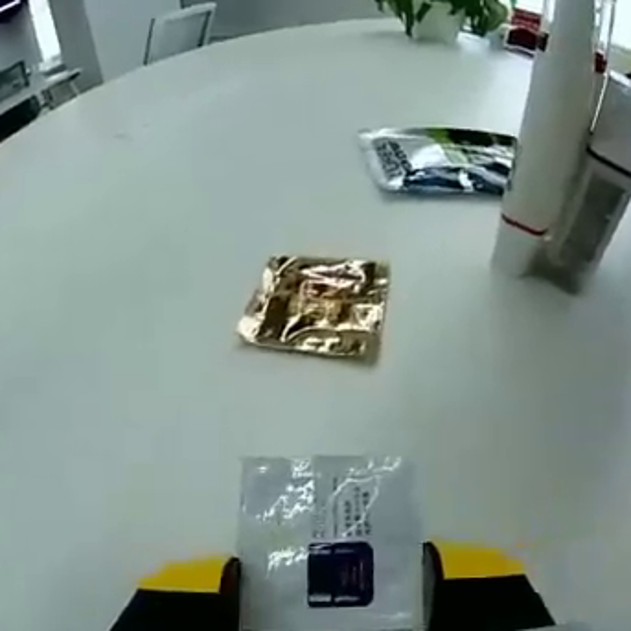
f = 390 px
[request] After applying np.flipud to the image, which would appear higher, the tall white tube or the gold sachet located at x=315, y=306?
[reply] the gold sachet
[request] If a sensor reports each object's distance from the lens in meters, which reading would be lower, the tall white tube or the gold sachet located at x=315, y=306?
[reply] the tall white tube
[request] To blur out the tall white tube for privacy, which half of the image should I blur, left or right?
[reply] right
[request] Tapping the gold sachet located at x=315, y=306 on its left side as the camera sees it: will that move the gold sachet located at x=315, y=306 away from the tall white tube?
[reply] no
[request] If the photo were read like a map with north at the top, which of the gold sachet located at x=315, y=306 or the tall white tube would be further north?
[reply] the tall white tube
